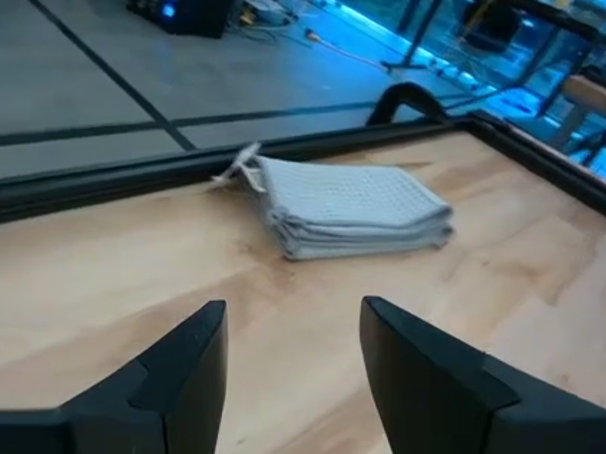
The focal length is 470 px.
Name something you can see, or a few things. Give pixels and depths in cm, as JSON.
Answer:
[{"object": "grey folded block", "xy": [351, 209], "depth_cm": 40.1}]

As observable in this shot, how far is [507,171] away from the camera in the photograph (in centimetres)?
68.0

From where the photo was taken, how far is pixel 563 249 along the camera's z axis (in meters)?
0.540

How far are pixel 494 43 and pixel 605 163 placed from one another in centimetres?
186.2

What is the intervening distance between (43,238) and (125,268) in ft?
0.173

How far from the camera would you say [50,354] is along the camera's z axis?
211 mm

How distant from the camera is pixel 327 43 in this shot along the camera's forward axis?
4.495 metres

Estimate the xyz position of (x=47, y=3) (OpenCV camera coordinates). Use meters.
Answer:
(-1.697, -1.489, 2.924)

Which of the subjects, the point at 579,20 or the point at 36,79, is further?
the point at 579,20

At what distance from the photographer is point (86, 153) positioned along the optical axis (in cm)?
178.3

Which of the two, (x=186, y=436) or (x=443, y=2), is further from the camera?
(x=443, y=2)

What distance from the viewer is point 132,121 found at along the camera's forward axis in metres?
2.124

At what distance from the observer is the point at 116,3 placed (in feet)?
11.020

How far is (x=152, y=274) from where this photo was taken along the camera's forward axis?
27.8cm

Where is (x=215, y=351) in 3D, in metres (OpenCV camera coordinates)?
(-0.016, 0.023, 0.084)

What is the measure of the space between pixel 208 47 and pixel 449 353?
356.0 centimetres

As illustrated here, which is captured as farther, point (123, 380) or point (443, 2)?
point (443, 2)

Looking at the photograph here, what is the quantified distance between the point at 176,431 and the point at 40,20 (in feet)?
10.804
